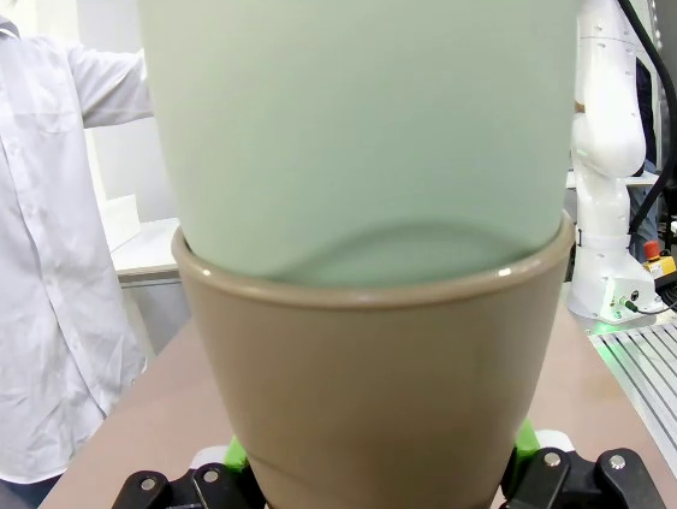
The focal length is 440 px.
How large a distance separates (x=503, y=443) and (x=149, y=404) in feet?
1.657

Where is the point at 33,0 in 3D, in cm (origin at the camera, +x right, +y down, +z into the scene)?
(-140.3, -119.0, 140.1)

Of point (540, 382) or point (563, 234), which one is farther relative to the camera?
point (540, 382)

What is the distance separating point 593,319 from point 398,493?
863 millimetres

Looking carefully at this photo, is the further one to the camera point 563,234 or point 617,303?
point 617,303

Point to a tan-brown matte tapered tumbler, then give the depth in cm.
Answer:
(372, 396), 6.4 cm

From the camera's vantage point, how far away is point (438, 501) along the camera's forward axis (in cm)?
7.8

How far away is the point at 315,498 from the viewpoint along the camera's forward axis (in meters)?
0.079

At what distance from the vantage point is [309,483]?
7.7cm

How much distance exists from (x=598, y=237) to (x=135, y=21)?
2.276 m

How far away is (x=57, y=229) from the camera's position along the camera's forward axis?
49.6cm

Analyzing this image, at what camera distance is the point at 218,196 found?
6.0 centimetres

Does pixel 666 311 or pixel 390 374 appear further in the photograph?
pixel 666 311

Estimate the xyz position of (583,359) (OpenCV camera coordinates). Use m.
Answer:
(0.289, 0.121, 0.448)

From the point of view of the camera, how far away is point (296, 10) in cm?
4.6

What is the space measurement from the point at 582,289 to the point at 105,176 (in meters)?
1.843

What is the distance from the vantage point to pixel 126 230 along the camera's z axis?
54.59 inches

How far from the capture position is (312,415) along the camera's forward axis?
0.222 ft
